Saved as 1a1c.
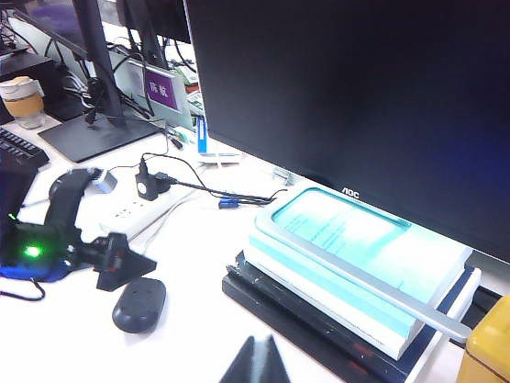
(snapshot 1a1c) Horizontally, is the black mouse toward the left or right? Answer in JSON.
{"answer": "left"}
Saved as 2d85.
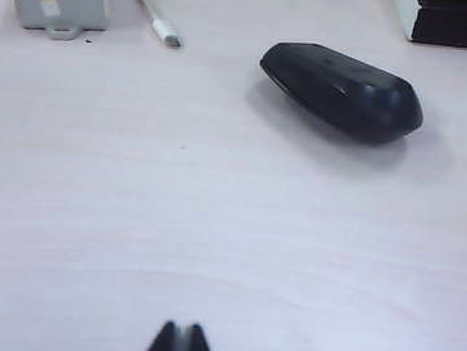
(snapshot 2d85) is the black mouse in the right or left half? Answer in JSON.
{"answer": "right"}
